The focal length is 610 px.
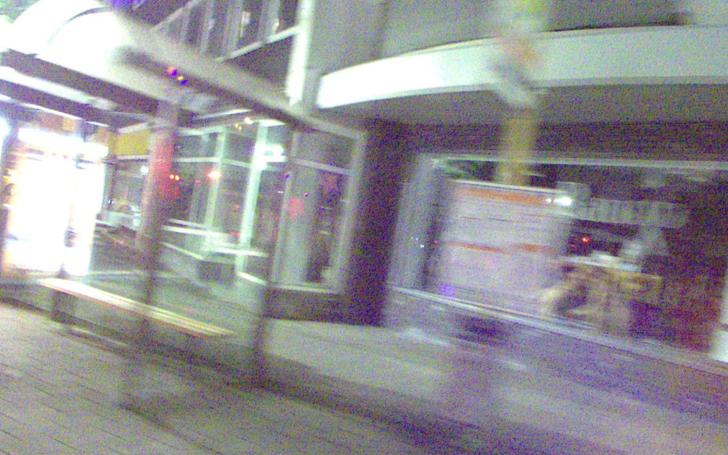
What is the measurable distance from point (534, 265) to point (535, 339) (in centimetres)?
371

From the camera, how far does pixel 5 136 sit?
25.0 ft

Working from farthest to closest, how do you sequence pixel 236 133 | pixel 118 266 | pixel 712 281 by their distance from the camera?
pixel 712 281, pixel 118 266, pixel 236 133

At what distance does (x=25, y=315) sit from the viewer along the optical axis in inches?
275

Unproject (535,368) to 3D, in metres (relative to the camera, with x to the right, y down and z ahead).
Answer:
(2.18, 1.72, 7.74)

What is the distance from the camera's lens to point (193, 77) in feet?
14.0

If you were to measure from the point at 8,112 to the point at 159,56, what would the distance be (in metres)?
4.59

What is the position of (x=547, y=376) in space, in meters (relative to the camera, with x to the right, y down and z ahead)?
(2.27, 1.77, 7.54)

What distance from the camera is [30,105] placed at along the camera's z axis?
6.32 m

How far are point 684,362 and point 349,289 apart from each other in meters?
4.87

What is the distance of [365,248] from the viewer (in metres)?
9.70

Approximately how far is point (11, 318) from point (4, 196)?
72.2 inches

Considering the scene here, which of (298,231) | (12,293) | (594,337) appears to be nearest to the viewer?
(594,337)

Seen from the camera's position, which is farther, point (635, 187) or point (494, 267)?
point (635, 187)

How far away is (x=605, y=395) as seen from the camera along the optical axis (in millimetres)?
6894

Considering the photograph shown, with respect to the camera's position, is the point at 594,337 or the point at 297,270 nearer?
the point at 594,337

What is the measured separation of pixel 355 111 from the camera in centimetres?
965

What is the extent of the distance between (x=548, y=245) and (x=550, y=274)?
20 cm

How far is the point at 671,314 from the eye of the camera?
1289cm

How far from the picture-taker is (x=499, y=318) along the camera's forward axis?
4.50m

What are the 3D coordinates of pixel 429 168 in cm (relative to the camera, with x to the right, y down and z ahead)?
(104, -91, 990)

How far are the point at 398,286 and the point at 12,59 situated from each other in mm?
6308

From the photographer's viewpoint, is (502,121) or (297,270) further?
(297,270)
